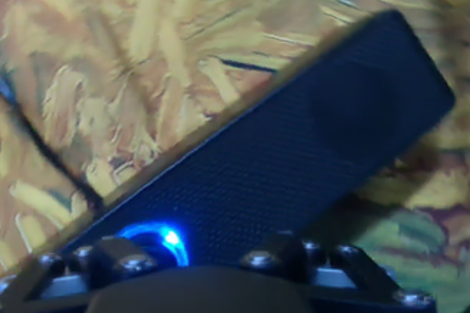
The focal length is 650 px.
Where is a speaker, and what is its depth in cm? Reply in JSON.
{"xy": [265, 170], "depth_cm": 28.2}
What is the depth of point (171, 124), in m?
0.331
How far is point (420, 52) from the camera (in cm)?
29.4
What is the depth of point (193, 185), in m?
0.277
